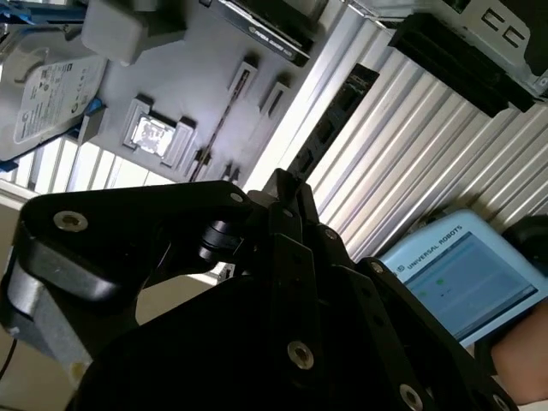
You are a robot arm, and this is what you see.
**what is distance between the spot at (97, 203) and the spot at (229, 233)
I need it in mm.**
Approximately 38 millimeters.

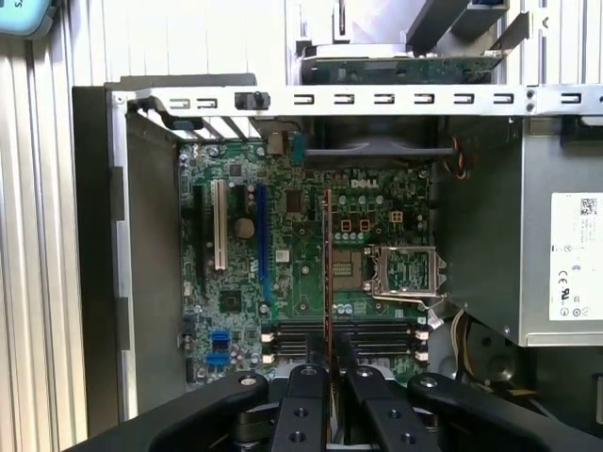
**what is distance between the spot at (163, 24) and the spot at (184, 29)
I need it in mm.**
Approximately 21 millimeters.

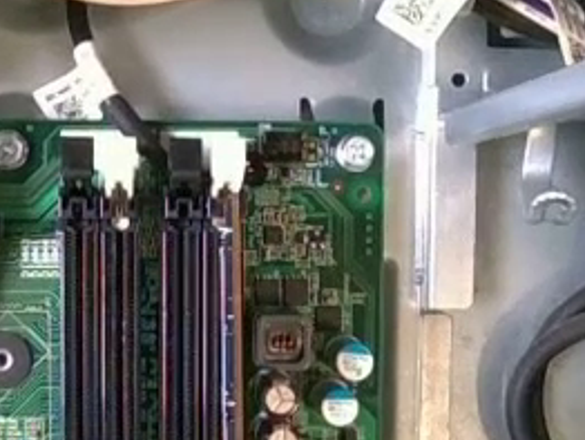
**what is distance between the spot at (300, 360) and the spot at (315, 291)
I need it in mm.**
Approximately 16 millimeters.

